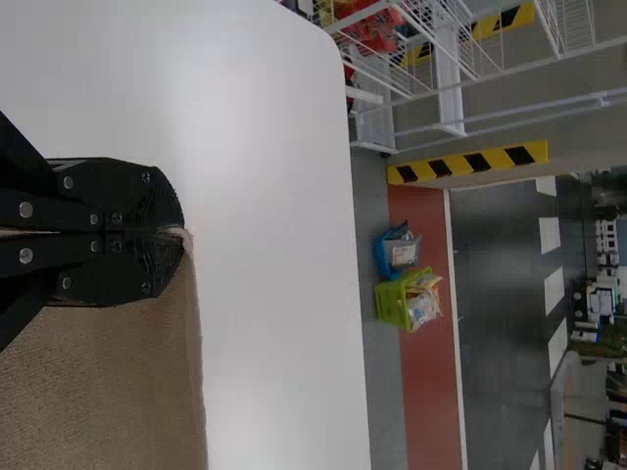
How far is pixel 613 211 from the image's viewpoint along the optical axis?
1158.7 centimetres

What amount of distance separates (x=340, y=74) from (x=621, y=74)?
164.0 centimetres

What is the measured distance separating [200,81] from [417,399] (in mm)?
2434

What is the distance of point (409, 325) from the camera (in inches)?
73.49

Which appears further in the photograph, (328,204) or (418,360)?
(418,360)

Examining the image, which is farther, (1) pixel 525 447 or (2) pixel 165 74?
(1) pixel 525 447

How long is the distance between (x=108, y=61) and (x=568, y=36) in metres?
1.98

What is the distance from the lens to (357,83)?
5.591 ft

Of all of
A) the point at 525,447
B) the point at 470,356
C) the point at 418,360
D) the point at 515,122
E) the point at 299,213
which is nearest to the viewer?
the point at 299,213

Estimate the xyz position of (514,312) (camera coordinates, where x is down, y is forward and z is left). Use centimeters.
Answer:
(90.9, 424.6, -224.4)

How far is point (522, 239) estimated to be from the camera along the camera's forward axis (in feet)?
15.60

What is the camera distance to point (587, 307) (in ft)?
25.30

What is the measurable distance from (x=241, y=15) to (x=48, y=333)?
300 millimetres

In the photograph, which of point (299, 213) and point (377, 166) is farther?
point (377, 166)

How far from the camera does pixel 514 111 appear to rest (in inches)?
57.18

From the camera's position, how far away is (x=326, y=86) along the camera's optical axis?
1.444 ft

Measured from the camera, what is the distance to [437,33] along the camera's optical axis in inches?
62.78

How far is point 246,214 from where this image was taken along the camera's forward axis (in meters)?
0.34

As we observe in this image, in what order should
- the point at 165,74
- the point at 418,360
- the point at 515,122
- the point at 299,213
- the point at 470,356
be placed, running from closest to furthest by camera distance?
1. the point at 165,74
2. the point at 299,213
3. the point at 515,122
4. the point at 418,360
5. the point at 470,356

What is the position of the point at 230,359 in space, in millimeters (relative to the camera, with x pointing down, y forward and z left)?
(107, 319, 68)

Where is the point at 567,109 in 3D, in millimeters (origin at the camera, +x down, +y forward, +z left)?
(-518, 1612, -1079)

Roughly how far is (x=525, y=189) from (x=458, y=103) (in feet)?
12.97

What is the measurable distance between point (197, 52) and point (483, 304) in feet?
11.79
